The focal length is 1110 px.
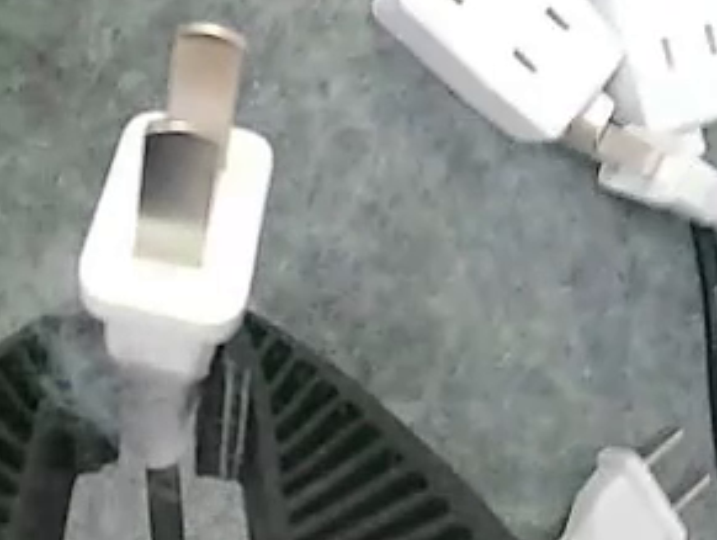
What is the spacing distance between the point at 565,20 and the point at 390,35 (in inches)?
1.47

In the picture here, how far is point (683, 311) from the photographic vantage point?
0.275 metres

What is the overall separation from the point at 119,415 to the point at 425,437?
13.6cm

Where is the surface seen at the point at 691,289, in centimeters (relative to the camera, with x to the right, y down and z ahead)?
(7.8, 0.4, 27.6)

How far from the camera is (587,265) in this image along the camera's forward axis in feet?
0.871

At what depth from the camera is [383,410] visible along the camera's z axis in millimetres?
114

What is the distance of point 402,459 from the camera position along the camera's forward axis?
10.7cm

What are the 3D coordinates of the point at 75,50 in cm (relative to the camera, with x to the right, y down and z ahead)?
(-5.8, -4.5, 22.1)

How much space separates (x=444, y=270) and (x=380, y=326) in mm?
20

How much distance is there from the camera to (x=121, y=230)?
115 millimetres

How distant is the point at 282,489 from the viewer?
0.341ft

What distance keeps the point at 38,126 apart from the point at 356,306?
0.257 ft

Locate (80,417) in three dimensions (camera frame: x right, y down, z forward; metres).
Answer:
(-0.029, 0.015, 0.114)

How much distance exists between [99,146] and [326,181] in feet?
0.164

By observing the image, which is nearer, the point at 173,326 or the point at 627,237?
the point at 173,326

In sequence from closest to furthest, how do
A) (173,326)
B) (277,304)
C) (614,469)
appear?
(173,326) → (277,304) → (614,469)

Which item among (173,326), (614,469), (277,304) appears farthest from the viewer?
(614,469)

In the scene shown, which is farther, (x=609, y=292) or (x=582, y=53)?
(x=609, y=292)

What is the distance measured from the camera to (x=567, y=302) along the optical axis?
0.866 feet

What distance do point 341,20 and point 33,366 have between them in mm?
144

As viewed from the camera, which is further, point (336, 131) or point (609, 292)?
point (609, 292)

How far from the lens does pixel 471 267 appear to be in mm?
254

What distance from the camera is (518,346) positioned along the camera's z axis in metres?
0.259
